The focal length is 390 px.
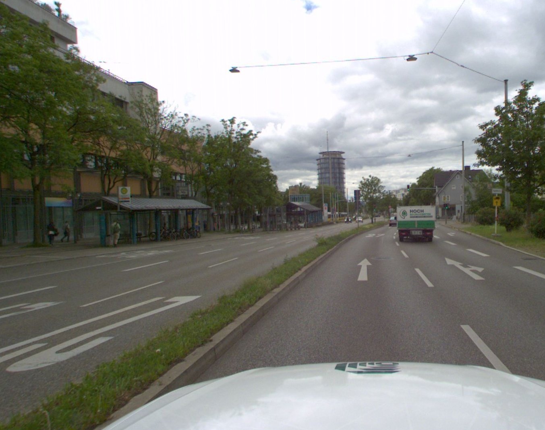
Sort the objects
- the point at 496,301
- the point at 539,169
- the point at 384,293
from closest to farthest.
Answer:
the point at 496,301, the point at 384,293, the point at 539,169

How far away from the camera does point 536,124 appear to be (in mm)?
18145

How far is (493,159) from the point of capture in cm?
1941

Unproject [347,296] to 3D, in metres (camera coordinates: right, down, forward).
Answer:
(1.47, 1.55, 7.34)

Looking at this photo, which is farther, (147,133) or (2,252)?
(147,133)

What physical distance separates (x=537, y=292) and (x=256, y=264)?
9.34 m

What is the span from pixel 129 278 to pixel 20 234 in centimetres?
2680

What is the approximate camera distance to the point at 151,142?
141 feet

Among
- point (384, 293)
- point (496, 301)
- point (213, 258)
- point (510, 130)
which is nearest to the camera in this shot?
point (496, 301)

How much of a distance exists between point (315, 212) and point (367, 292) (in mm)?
66395

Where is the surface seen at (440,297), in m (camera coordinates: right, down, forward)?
(3.15, 1.53, 6.82)

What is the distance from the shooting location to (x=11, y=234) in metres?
34.7

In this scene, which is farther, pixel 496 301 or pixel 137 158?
pixel 137 158

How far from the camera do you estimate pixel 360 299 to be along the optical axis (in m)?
7.01

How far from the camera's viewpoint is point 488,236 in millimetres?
20981

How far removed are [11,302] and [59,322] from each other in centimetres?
349

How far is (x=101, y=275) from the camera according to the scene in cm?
1454

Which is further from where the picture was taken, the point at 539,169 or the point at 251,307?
the point at 539,169

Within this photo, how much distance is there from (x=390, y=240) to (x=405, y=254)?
29.9 feet

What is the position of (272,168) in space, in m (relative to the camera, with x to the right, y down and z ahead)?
(0.60, -7.86, 68.82)

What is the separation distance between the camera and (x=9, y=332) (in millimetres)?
6946

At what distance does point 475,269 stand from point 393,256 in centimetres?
422

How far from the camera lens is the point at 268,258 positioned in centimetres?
1606
